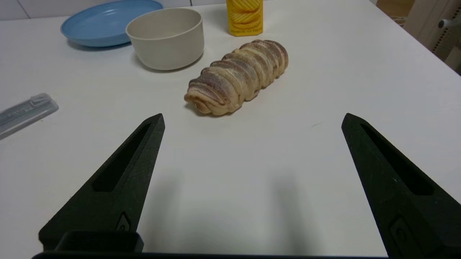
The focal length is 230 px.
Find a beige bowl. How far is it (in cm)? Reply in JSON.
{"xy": [149, 31], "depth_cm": 38.7}
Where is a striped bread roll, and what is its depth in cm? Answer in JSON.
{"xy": [229, 83], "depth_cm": 26.0}
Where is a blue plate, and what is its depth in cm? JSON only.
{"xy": [93, 28], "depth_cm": 49.5}
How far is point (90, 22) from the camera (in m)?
0.505
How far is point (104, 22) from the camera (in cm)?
51.3
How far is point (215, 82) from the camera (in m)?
0.258
